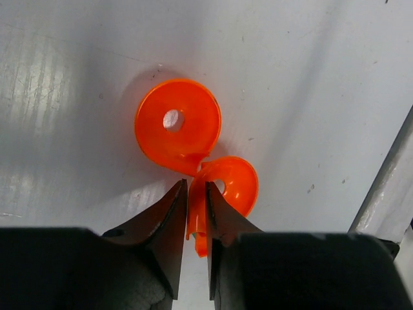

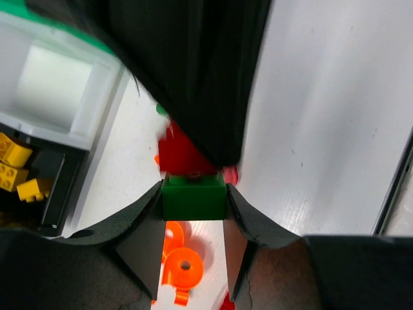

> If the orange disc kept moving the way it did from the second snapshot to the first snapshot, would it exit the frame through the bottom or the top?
the top
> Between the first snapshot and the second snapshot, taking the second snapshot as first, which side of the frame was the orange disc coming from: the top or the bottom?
the bottom
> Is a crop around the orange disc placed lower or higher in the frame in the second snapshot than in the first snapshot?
lower
